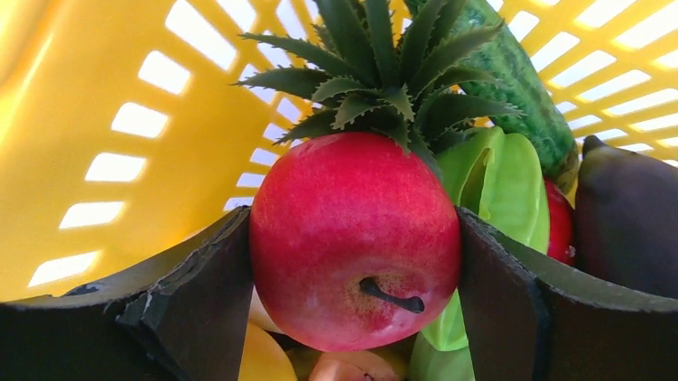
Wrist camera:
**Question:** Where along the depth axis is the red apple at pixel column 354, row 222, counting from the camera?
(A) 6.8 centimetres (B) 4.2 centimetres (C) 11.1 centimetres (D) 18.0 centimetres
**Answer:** (C)

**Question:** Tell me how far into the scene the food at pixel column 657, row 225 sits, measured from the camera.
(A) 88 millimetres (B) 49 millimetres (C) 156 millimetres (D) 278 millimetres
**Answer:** (C)

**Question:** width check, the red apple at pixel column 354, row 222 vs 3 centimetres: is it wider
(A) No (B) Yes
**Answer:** (B)

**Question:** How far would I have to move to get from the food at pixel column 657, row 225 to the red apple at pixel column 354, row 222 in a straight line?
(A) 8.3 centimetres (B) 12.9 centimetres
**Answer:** (B)

